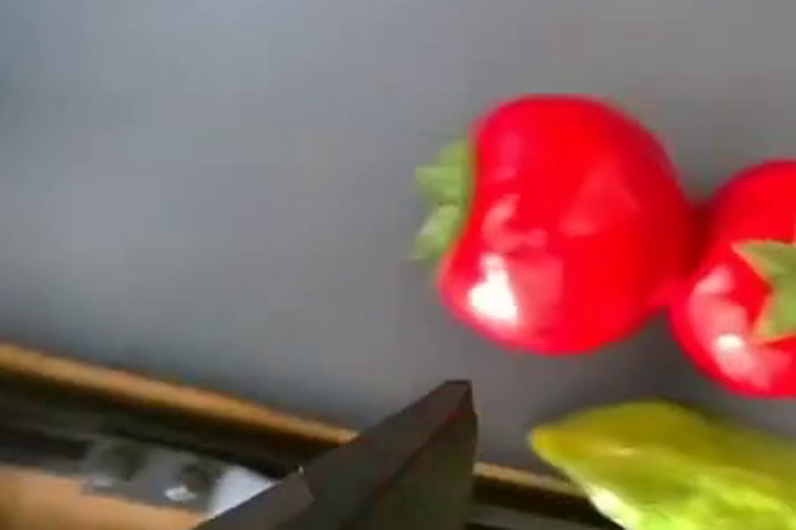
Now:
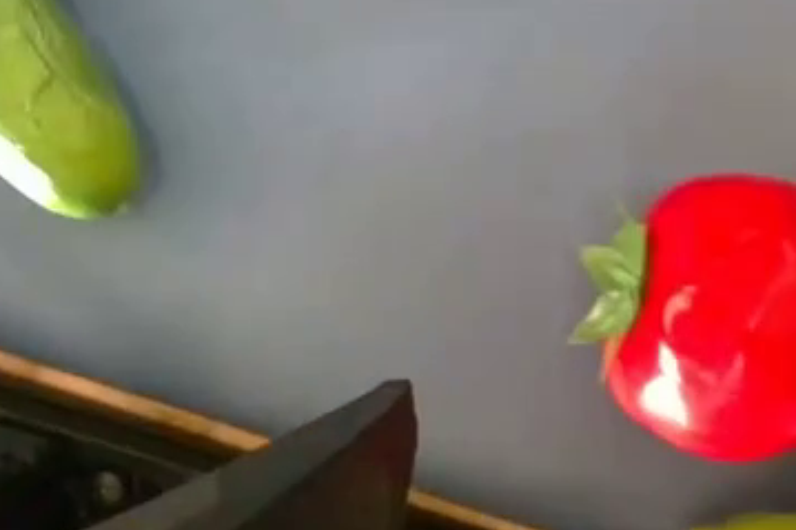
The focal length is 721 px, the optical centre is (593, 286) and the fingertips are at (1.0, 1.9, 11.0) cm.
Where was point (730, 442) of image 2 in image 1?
[555, 337]
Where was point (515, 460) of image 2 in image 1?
[362, 374]
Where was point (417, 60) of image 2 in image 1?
out of view
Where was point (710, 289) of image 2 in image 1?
[529, 202]
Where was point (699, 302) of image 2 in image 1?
[521, 214]
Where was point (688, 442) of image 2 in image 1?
[516, 339]
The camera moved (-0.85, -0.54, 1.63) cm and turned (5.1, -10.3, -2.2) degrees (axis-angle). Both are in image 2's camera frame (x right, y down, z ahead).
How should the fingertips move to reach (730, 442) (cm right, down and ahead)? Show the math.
In image 1: (555, 337)
Lens distortion: small
With the camera's turn undone = (555, 337) rotated by (-5.1, 10.3, 2.2) degrees = (682, 404)
Parallax in x = 682 - 730 = -48 px
Pixels from centre = 682 - 593 = 89 px
Depth = (focal length * move right - pixels from centre * move ahead) / parallax = (721 * (-0.85) - 89 * 1.63) / (-48) = (-612.85 - 145.07) / (-48) = -757.92 / (-48) = 15.8 cm
Right of the camera = (x - centre x) * depth / focal length = (730 - 593) * 15.8 / 721 = 3.0 cm
Down from the camera = (y - centre y) * depth / focal length = (442 - 286) * 15.8 / 721 = 3.4 cm
Offset = (right, down, depth) - fingertips = (3.0, 3.4, 15.8) - (1.0, 1.9, 11.0) = (2.0, 1.5, 4.8) cm
Between the fingers? no
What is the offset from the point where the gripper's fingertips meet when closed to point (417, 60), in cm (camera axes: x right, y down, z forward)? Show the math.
In image 1: out of view, so can't triangulate
Estimated depth: about 19.3 cm
Right of the camera = (x - centre x) * depth / focal length = (417 - 593) * 19.3 / 721 = -4.7 cm
Down from the camera = (y - centre y) * depth / focal length = (60 - 286) * 19.3 / 721 = -6.0 cm
Offset = (right, down, depth) - fingertips = (-4.7, -6.0, 19.3) - (1.0, 1.9, 11.0) = (-5.7, -7.9, 8.3) cm
Between the fingers? no
